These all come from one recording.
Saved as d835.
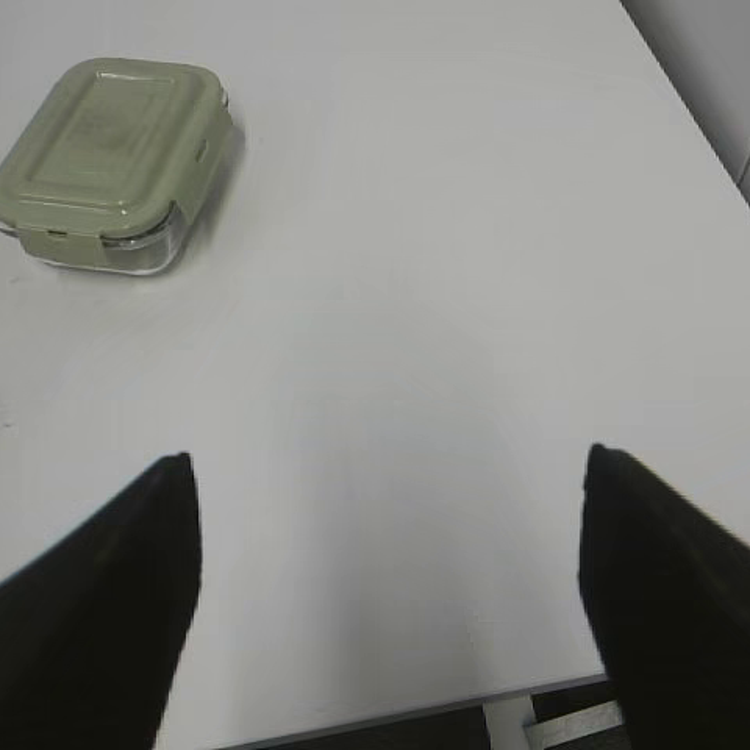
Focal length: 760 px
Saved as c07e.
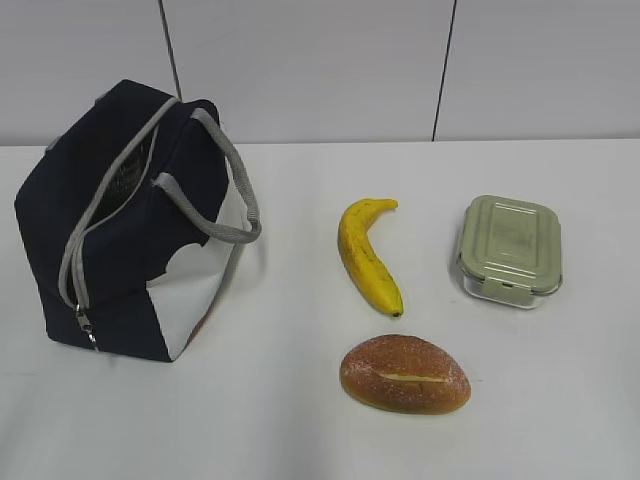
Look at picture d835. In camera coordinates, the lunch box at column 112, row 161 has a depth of 40.8 cm.
